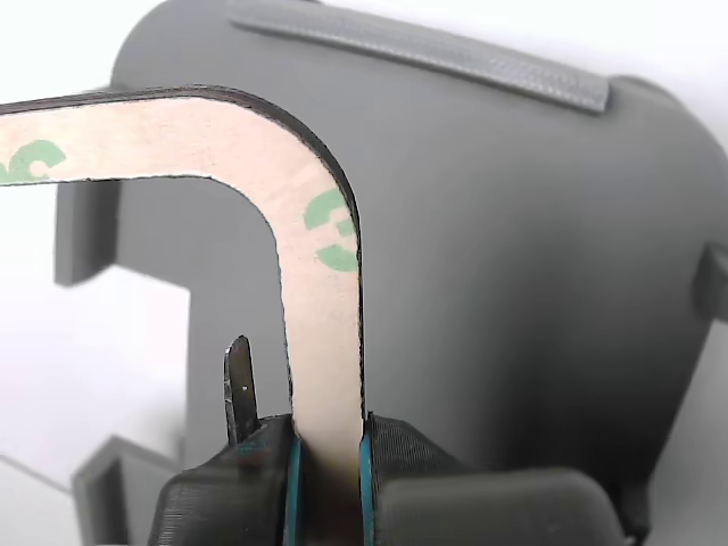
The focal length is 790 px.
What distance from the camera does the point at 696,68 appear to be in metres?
0.206
